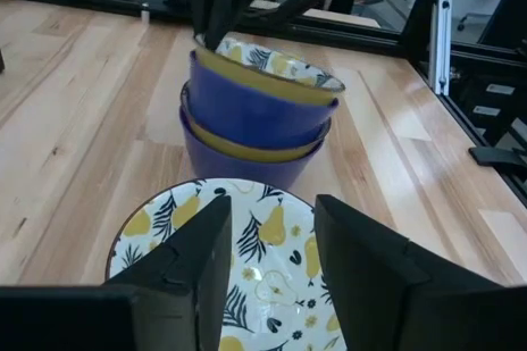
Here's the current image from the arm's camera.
<question>The patterned mini bowl @ <224, 145> left of the gripper?</question>
<answer>yes</answer>
<question>Tell the distance of the fingers tips to the solid blue mini bowl @ <265, 122>. (in millimetres)</question>
<answer>I'd put it at 116 millimeters.</answer>
